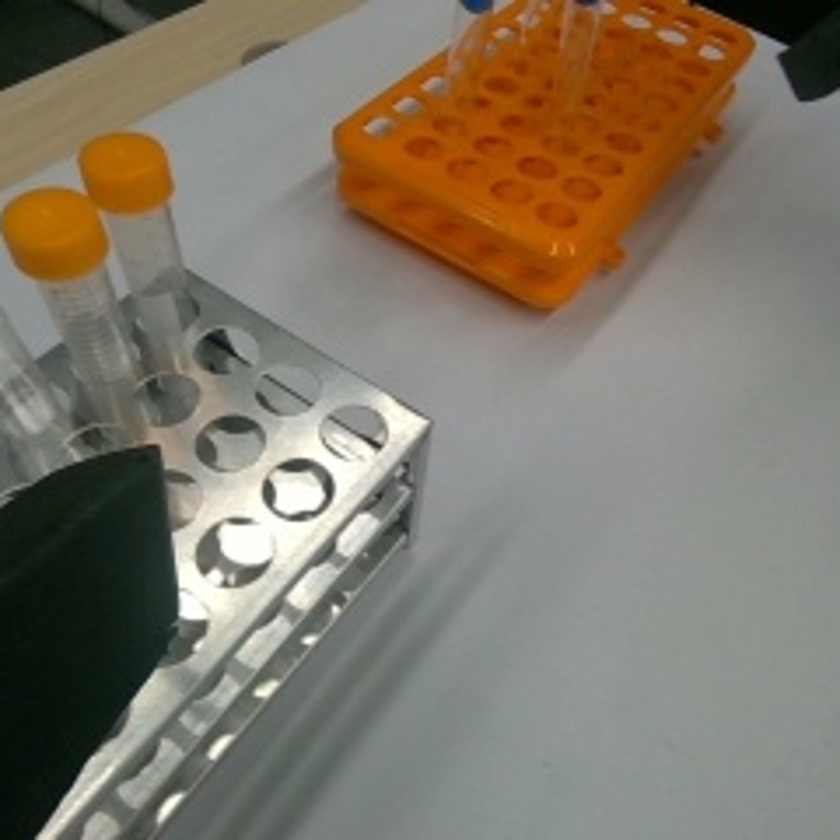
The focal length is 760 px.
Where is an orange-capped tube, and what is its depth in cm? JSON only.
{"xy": [124, 159], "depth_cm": 18.6}
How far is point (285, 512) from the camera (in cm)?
19.7
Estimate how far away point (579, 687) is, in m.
0.255
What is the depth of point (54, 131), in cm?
41.1
